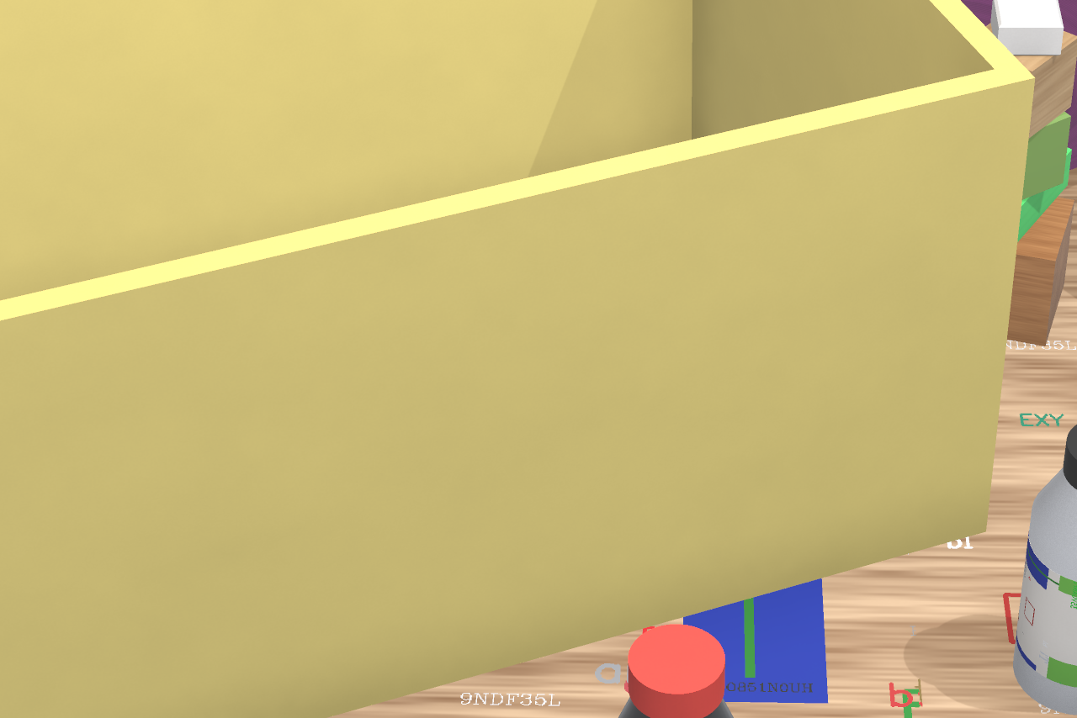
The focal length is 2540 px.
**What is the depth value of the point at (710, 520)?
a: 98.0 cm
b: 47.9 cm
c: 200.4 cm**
a

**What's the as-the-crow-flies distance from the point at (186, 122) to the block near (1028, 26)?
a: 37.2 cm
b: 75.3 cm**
a

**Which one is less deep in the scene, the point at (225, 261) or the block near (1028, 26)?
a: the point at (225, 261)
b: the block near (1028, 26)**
a

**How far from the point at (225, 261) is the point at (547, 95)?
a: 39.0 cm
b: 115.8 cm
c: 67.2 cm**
a

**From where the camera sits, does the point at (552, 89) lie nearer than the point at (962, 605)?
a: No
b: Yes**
a

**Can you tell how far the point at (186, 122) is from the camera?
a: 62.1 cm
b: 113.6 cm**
b

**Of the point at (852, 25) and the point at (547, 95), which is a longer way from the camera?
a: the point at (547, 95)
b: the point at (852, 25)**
a

